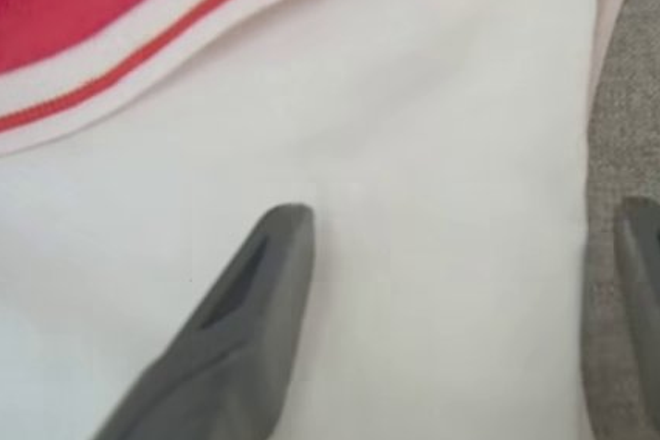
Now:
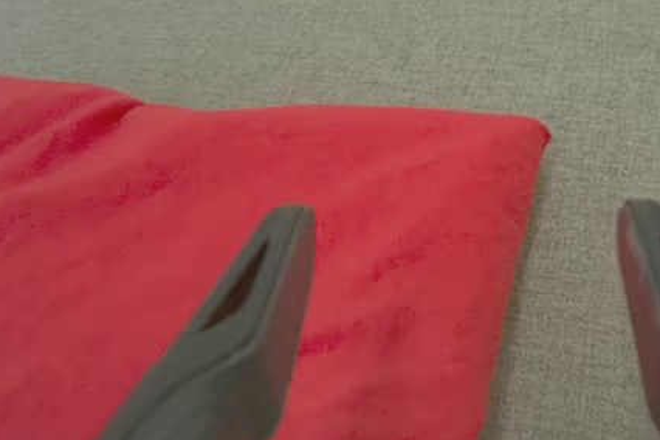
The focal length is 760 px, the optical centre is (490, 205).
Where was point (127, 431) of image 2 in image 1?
on the gripper
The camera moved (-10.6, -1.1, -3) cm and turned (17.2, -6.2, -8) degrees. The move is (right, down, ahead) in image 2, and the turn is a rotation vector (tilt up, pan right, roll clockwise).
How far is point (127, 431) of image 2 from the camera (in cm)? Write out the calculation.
In image 1: it moves with the camera, so can't triangulate
Depth by eye ≈ 7.2 cm
